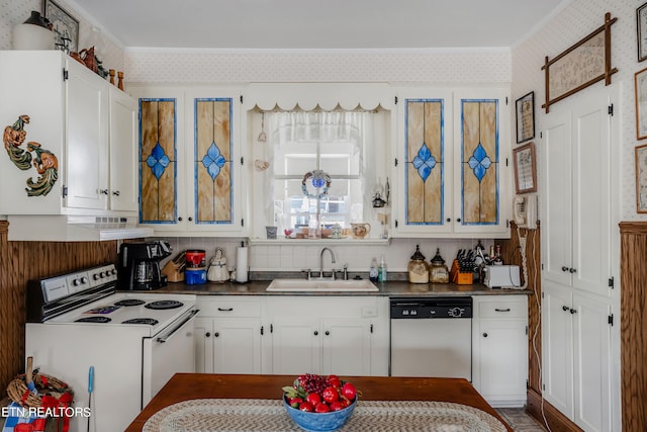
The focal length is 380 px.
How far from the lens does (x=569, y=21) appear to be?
2.45m

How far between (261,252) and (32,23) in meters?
2.18

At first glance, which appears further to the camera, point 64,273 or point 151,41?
point 151,41

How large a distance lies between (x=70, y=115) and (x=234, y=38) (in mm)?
1446

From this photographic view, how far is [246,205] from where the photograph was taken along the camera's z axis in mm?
3154

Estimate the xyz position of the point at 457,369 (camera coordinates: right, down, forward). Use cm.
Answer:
(100, 114, 282)

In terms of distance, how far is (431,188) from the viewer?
3125 mm

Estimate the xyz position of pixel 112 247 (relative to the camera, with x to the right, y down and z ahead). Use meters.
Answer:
(-1.64, 0.24, 2.95)

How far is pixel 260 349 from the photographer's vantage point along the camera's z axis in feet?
9.32

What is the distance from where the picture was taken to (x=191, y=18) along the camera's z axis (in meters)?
2.69

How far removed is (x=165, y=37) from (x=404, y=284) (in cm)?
275

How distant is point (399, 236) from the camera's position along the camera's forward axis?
314 cm

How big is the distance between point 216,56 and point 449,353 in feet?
9.83

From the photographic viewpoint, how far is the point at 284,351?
284 cm

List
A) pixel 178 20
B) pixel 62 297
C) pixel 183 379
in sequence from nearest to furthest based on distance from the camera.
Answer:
pixel 183 379 < pixel 62 297 < pixel 178 20

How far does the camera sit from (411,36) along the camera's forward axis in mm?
2967

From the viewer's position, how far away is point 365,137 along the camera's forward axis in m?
3.43

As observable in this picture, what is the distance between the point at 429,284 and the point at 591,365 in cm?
118

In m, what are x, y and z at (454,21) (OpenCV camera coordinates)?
(0.95, -1.41, 2.75)

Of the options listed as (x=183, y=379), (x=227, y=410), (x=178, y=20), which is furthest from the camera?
(x=178, y=20)

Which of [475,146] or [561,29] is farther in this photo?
[475,146]

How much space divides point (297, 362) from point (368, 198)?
1.52m

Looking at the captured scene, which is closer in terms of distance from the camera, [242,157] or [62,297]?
[62,297]
